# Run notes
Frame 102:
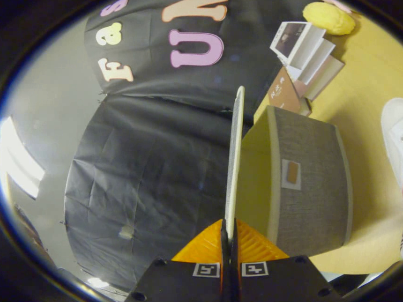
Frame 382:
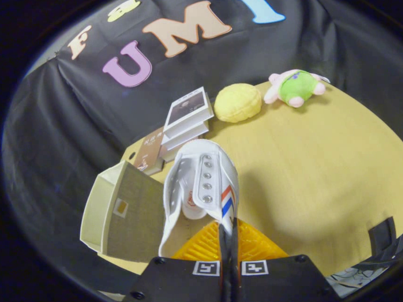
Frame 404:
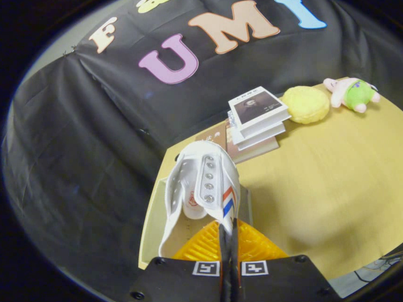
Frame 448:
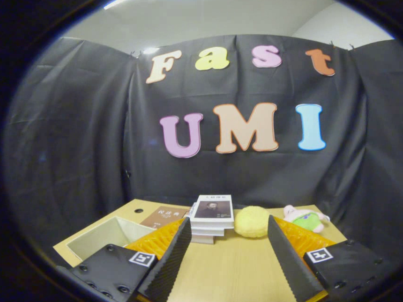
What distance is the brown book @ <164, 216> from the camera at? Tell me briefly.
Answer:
0.661 meters, roughly.
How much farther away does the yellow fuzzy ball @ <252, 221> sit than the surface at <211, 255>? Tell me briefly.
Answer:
Looks like 0.079 meters.
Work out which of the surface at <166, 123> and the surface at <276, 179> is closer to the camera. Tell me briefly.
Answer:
Should be the surface at <276, 179>.
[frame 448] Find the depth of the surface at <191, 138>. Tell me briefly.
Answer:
I'd estimate 0.981 meters.
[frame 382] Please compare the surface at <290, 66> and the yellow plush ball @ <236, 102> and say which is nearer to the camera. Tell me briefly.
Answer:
Going with the yellow plush ball @ <236, 102>.
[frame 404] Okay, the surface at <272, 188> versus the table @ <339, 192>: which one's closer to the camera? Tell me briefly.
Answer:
The table @ <339, 192> sits closer.
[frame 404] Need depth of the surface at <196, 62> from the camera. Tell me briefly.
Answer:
Roughly 0.690 meters.
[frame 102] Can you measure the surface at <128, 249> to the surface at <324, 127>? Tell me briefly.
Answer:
They're about 1.184 meters apart.
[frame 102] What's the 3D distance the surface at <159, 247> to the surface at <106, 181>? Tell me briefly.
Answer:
Straight line: 0.601 meters.
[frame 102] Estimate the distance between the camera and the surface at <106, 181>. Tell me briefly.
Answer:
Estimated at 0.911 meters.
